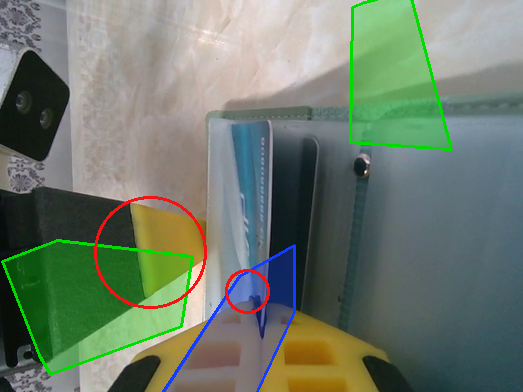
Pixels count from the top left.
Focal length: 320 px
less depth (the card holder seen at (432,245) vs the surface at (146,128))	The card holder seen at (432,245).
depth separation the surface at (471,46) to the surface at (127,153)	0.205 m.
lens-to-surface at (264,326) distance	0.076 m.
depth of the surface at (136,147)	0.251 m.
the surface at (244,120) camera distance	0.130 m.
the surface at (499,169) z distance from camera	0.064 m.
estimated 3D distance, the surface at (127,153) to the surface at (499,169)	0.268 m.
